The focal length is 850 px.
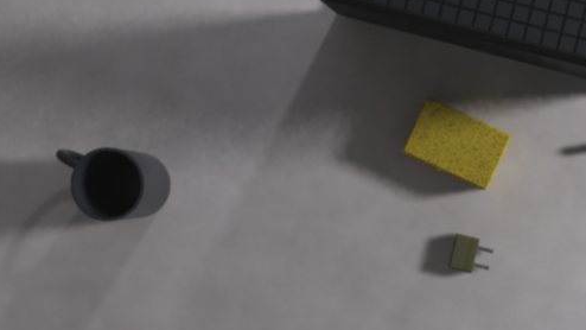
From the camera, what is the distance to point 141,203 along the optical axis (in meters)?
0.865

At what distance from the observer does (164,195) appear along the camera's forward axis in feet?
3.068

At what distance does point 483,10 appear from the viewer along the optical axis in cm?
91.0

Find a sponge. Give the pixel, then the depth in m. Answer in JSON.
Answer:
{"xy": [456, 144], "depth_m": 0.885}

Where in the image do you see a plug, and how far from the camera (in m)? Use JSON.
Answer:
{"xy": [466, 253], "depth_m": 0.900}

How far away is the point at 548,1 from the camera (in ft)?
2.959

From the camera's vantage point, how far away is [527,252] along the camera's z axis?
2.983 ft

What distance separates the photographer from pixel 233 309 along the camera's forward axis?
37.13 inches

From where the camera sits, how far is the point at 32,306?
0.968 metres
